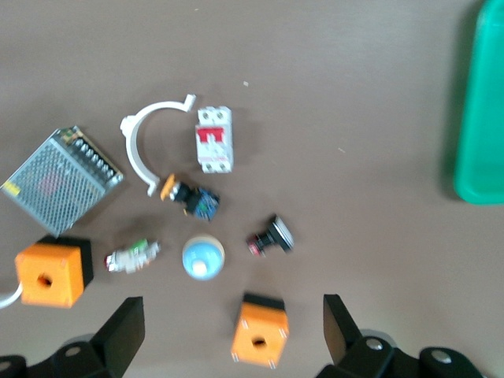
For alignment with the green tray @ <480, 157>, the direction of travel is right.
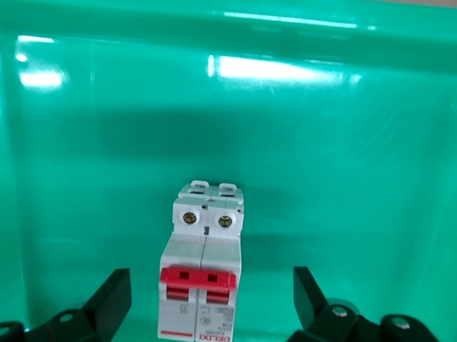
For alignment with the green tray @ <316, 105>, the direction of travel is right.
